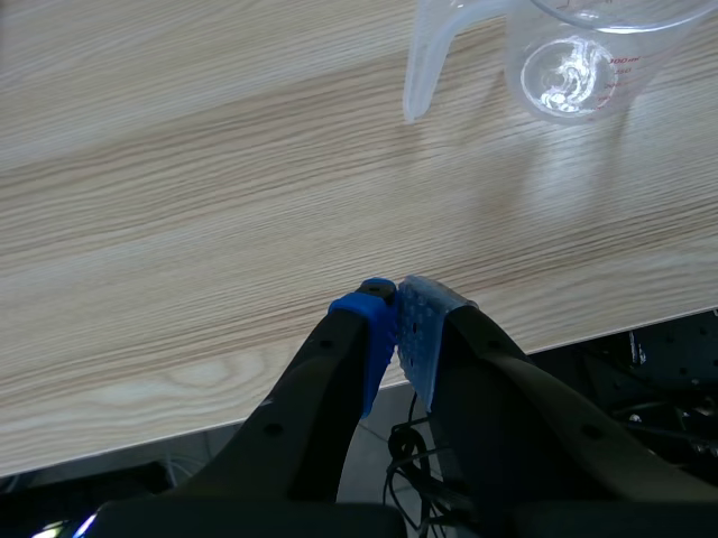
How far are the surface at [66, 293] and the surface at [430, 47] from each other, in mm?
254 millimeters
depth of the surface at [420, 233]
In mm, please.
245 millimeters
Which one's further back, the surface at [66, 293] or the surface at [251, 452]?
The surface at [66, 293]
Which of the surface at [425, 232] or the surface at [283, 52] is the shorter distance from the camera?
The surface at [425, 232]
